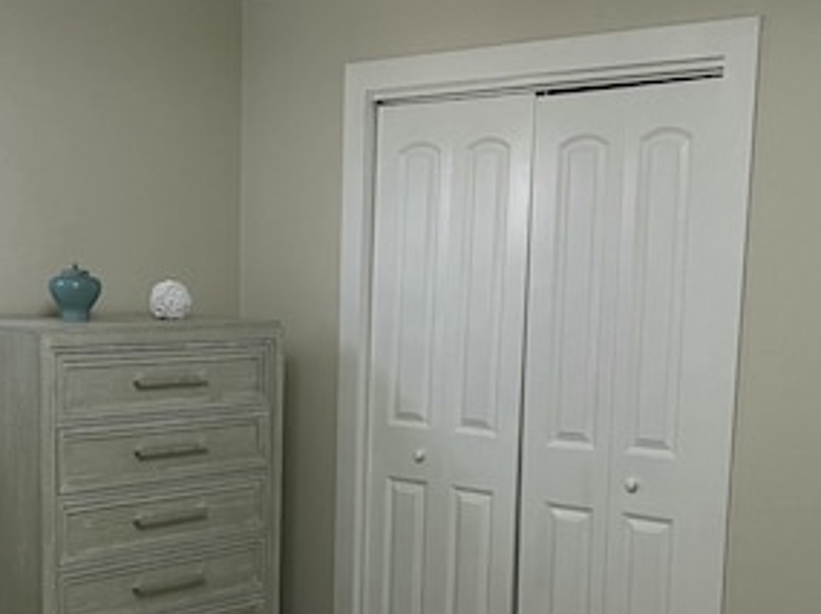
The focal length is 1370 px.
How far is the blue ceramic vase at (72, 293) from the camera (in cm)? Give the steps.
Endpoints: (76, 264), (76, 321)
Actual size ~ 16.8 cm
Size in the image = 321 - 264 = 57 px
Distance from the camera = focal length * actual size / size in the image = 1370 * 16.8 / 57 = 403.8 cm
